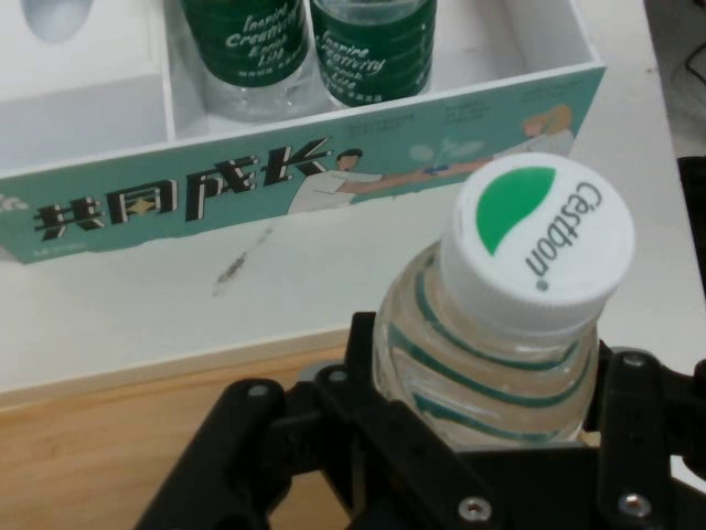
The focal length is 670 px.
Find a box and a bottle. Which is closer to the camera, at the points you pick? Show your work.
Box: pixel (519, 66), depth ≈ 39.0 cm
Bottle: pixel (373, 43), depth ≈ 29.6 cm
Compare the depths: 29.6 < 39.0
Closer to the camera: bottle
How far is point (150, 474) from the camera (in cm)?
31.3
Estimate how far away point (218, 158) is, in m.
0.305
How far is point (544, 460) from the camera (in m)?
0.116
